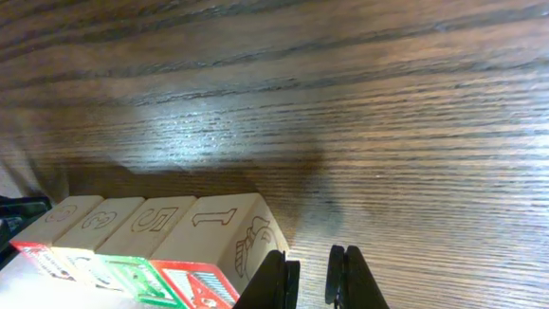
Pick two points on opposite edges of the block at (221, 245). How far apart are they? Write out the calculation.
Physical size ≈ 4.1 cm
Opposite edges: (176, 293), (265, 202)
Size in pixels = √((265 − 176)² + (293 − 202)²) = 127 px
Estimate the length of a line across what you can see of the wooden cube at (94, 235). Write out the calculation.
Physical size ≈ 3.4 cm
Opposite edges: (83, 282), (103, 201)
Size in pixels = √((103 − 83)² + (282 − 201)²) = 83 px
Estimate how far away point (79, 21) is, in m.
0.091
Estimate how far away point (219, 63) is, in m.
0.083
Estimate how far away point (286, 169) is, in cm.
9.7
